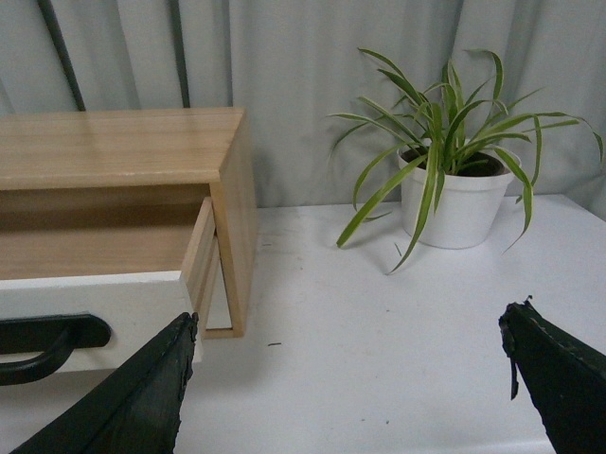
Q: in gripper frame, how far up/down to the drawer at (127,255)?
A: Move 13.7 centimeters down.
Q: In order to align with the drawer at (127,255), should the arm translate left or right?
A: Easy: left.
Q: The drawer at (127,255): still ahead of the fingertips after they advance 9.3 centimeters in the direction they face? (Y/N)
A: Y.
